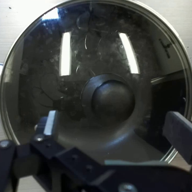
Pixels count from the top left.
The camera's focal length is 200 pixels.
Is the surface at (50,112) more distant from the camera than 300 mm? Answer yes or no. No.
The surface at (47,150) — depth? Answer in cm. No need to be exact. Approximately 10 cm.
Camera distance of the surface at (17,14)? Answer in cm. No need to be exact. Approximately 32 cm.
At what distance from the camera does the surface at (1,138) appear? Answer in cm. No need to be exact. Approximately 34 cm.
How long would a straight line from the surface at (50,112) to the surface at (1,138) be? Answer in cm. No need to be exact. Approximately 25 cm.
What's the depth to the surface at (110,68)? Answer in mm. Approximately 220 mm.
